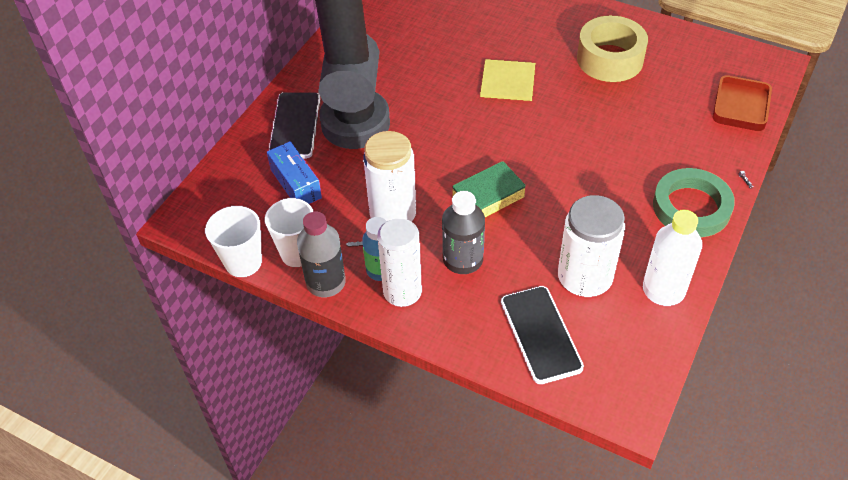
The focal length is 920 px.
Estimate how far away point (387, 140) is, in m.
1.266
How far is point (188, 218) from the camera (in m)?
1.376
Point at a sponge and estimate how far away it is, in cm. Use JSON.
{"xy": [493, 188], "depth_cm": 136.1}
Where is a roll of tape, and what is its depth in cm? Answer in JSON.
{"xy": [699, 183], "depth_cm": 137.5}
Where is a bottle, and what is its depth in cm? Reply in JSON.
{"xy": [321, 256], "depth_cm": 120.9}
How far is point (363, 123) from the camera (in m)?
1.440
